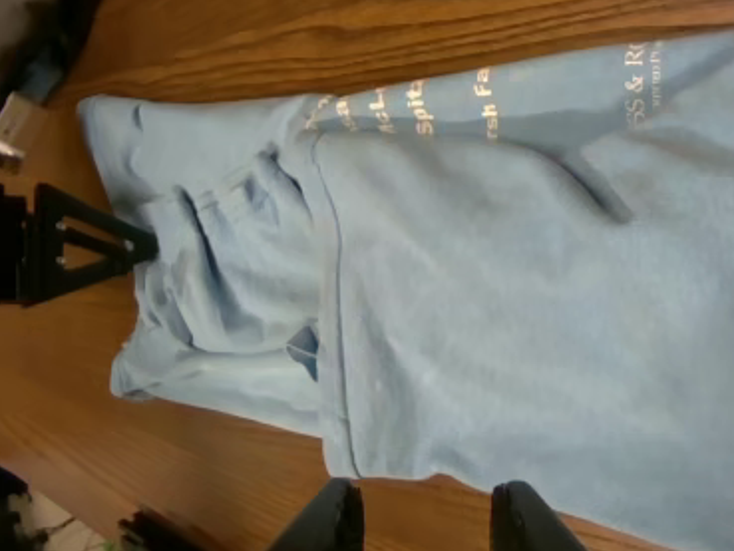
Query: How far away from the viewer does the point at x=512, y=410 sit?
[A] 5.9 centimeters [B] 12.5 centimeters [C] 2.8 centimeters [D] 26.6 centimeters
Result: [D]
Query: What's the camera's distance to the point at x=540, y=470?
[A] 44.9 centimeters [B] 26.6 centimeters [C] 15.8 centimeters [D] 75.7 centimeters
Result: [B]
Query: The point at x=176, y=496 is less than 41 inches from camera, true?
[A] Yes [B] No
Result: [A]
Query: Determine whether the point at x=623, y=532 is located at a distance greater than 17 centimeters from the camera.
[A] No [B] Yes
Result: [B]
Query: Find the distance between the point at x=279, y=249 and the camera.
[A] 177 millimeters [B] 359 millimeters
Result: [B]
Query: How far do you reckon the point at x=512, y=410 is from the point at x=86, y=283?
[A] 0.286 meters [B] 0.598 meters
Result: [A]
